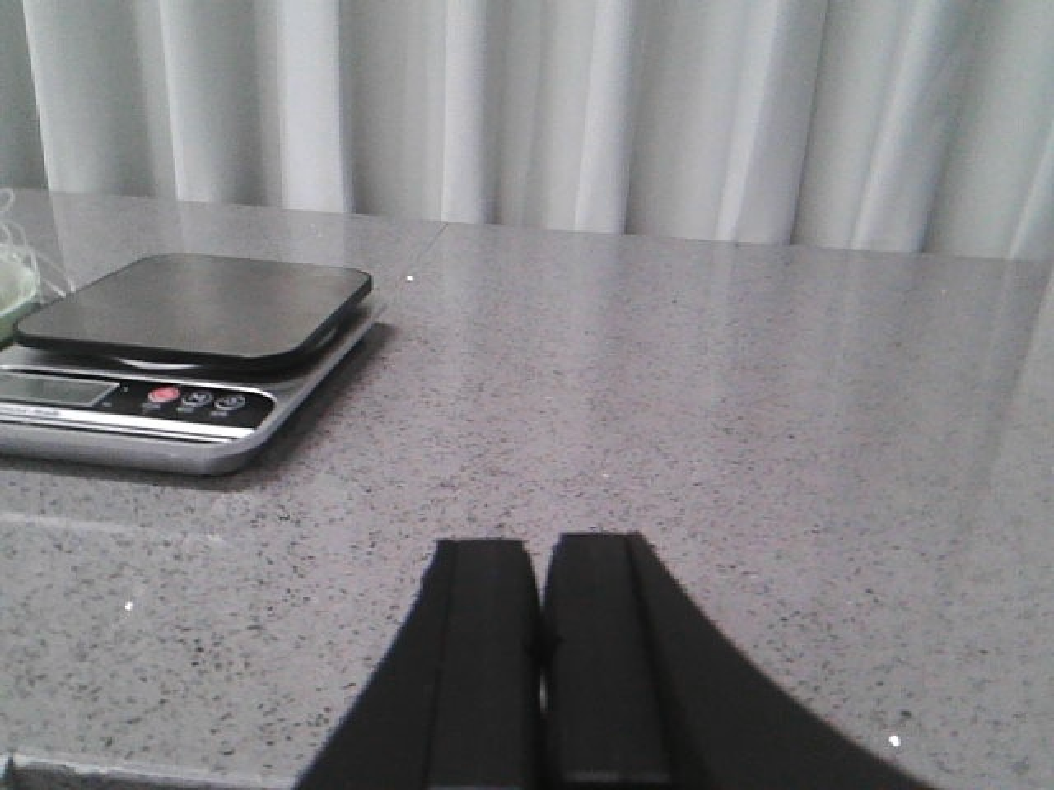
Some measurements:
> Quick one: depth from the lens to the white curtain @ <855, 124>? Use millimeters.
732 millimeters.
